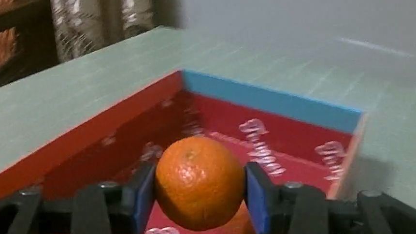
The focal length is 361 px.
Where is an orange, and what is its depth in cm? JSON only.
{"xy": [198, 181], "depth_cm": 11.5}
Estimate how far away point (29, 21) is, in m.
0.756
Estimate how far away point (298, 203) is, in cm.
8.8
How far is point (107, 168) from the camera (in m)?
0.269
